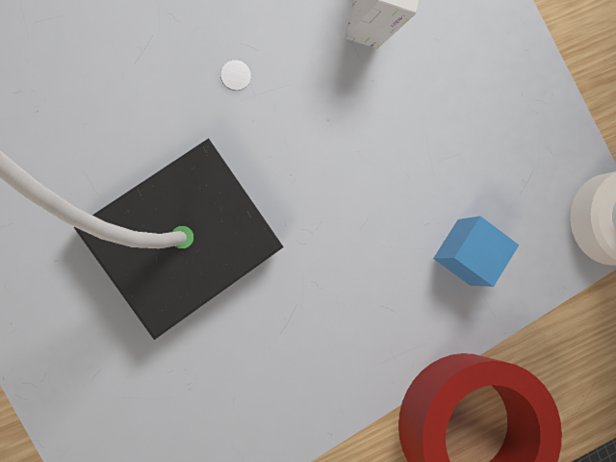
In this photo, of the point at (599, 453) and the coin near (235, 75), the more distant one is the point at (599, 453).
The camera's distance to the block near (475, 251) comes out to 538 mm.
The distance between the lens and the point at (409, 407) is 542 mm.
The camera sees the point at (184, 272) at a depth of 494 mm.
The distance from the camera to the point at (82, 195) is 508 mm.
The camera's distance to the point at (196, 88) comes out to 532 mm.
The segment joining the block near (475, 251) and the point at (160, 204) has a length of 238 mm.
The distance from the coin near (235, 75) to the point at (196, 88) is 31 mm.
